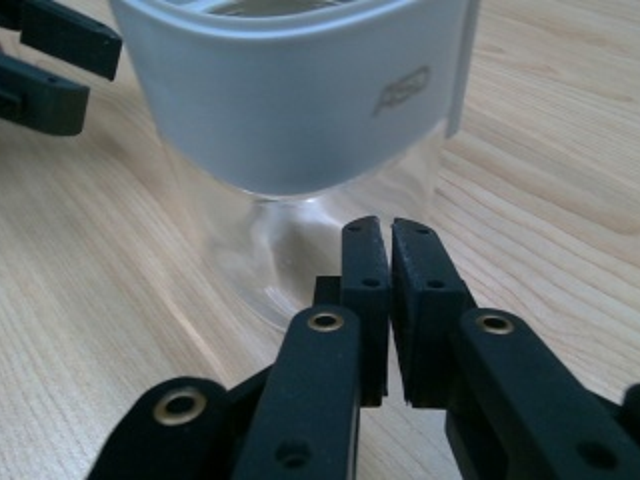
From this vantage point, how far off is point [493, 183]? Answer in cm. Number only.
19.9
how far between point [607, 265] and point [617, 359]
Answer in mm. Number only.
42
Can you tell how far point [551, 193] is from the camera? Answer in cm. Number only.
19.2
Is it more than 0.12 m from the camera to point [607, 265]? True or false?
True
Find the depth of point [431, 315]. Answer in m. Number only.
0.074
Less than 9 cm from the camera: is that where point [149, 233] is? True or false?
False
